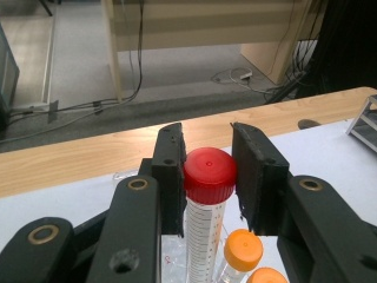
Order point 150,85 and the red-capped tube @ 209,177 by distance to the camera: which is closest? the red-capped tube @ 209,177
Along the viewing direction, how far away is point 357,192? 33.7 cm
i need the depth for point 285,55 170.7 cm
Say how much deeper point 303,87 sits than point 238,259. 140.6 cm
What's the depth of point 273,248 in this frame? 27.1 cm
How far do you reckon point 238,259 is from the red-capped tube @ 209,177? 7.2 cm
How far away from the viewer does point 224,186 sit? 9.3 cm
